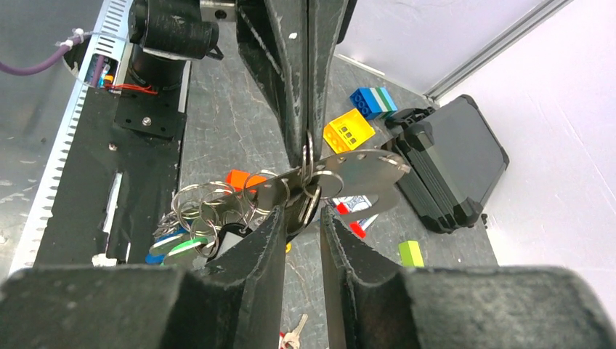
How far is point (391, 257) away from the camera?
0.53m

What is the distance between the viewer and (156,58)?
1.246ft

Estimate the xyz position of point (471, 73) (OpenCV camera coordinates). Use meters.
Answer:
(0.469, -0.288, 0.884)

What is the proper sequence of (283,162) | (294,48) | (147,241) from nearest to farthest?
(294,48) < (147,241) < (283,162)

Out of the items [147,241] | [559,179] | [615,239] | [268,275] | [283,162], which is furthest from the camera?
[559,179]

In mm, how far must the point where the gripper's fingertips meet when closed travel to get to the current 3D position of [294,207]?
7

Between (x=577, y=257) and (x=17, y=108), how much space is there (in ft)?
3.05

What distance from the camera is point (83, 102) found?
1.214 feet

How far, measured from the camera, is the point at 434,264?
0.59 metres

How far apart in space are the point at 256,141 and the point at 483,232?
1.923 feet

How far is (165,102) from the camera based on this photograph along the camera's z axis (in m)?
0.42

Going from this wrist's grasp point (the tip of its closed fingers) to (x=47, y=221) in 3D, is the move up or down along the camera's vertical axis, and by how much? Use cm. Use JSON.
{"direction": "down", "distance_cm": 2.8}

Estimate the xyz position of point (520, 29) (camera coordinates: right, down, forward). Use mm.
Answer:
(531, -362, 772)

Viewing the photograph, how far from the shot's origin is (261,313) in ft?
0.21

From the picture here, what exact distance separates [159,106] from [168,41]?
106mm

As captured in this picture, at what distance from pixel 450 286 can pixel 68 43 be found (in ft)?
1.63

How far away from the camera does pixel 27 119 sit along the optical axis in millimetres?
331

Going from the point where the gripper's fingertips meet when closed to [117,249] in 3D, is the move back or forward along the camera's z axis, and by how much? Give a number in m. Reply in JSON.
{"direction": "forward", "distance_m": 0.173}

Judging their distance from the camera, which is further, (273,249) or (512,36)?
(512,36)

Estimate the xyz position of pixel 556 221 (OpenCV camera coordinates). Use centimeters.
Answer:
(53.4, 9.8, 66.5)

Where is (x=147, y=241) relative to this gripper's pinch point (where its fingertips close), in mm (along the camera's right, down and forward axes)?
(-172, 56, 193)

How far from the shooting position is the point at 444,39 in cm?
80.9

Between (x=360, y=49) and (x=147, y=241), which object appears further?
(x=360, y=49)

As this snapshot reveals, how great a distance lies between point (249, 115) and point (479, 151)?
1.632ft

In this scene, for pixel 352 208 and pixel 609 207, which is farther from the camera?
pixel 609 207

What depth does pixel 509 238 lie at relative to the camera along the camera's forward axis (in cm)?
73.3

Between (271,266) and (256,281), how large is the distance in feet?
0.07
